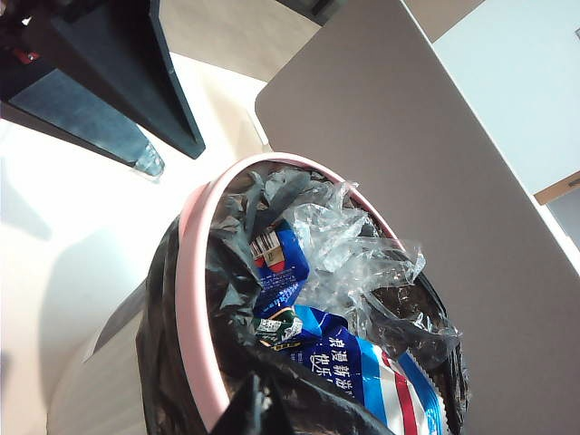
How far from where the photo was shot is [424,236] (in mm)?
617

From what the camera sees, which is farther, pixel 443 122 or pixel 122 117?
pixel 443 122

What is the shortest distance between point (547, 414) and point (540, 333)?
0.108m

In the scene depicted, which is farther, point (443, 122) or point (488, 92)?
point (488, 92)

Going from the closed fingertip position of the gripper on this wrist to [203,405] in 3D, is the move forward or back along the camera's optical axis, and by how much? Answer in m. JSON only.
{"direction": "forward", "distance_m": 0.075}

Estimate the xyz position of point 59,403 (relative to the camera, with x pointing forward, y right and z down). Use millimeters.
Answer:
(333, -190, 151)

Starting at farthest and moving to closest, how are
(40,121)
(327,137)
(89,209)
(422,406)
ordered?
(327,137)
(89,209)
(422,406)
(40,121)

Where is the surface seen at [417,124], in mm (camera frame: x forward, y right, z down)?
(607, 179, -135)

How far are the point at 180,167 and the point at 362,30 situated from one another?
354 millimetres

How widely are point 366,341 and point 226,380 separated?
132mm

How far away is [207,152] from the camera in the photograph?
0.694m

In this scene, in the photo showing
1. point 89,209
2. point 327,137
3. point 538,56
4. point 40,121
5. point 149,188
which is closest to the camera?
point 40,121

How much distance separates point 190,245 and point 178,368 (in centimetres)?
5.5

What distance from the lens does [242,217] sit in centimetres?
23.3

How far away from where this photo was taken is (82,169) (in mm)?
500

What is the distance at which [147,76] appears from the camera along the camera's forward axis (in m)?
0.178

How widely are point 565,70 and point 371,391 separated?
6.186 ft

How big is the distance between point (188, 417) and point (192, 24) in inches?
99.87

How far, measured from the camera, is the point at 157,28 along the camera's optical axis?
17.2 centimetres

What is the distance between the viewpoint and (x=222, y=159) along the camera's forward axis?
714mm

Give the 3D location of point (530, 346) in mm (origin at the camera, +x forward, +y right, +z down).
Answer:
(544, 309, 171)

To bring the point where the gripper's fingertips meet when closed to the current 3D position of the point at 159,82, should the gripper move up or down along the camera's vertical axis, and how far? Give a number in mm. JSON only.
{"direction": "up", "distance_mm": 96}

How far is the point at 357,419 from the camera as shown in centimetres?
19.0

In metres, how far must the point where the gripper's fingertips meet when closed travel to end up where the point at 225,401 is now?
0.083

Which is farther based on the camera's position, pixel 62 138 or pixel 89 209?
pixel 89 209

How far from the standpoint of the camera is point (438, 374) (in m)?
0.288

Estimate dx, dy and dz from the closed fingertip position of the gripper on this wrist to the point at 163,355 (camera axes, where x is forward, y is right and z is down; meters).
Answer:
(0.098, -0.053, 0.028)
